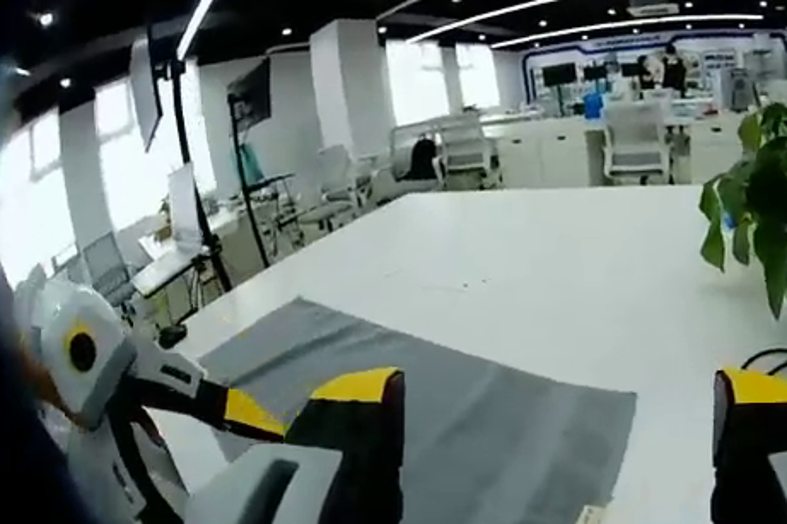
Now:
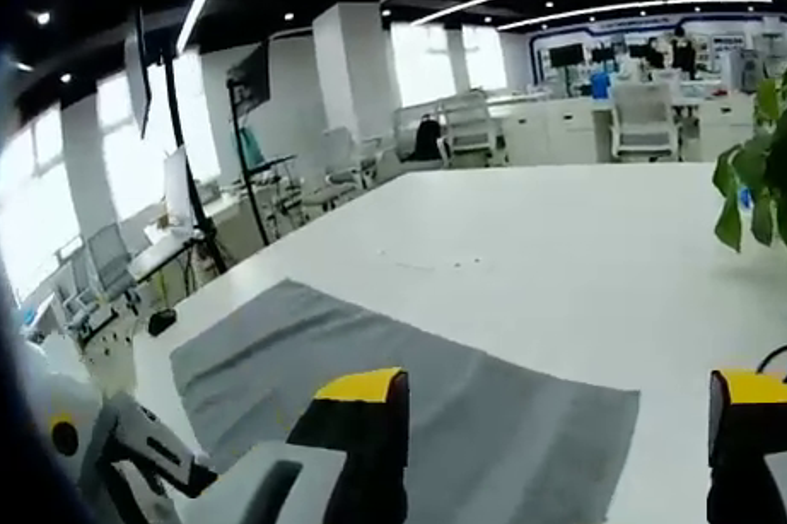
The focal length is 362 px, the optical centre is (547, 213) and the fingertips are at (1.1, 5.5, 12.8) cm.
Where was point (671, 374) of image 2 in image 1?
[663, 377]
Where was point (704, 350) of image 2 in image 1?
[690, 357]
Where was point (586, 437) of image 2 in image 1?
[590, 433]
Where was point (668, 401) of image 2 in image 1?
[663, 402]
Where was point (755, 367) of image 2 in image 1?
[735, 370]
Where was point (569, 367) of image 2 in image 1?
[571, 373]
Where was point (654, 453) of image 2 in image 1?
[651, 448]
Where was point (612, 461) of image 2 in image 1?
[613, 452]
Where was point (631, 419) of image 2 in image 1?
[629, 418]
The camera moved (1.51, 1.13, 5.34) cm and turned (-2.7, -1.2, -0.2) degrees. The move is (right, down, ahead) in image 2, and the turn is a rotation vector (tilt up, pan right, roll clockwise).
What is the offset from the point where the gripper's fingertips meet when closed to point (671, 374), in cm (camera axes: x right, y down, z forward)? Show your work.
Same point in image 1: (663, 377)
Lens distortion: too large to triangulate
Depth by eye ≈ 31.0 cm
Right of the camera ≈ 12.0 cm
Down from the camera ≈ 15.6 cm
Offset = (right, down, depth) - fingertips = (12.0, 15.6, 31.0) - (1.1, 5.5, 12.8) = (10.9, 10.1, 18.2) cm
Would the fingertips close on that exact spot? no
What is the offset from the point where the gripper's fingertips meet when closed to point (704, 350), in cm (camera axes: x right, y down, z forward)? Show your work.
Same point in image 1: (690, 357)
Lens distortion: too large to triangulate
Depth by eye ≈ 32.9 cm
Right of the camera ≈ 16.1 cm
Down from the camera ≈ 14.2 cm
Offset = (right, down, depth) - fingertips = (16.1, 14.2, 32.9) - (1.1, 5.5, 12.8) = (15.0, 8.7, 20.1) cm
Would the fingertips close on that exact spot? no
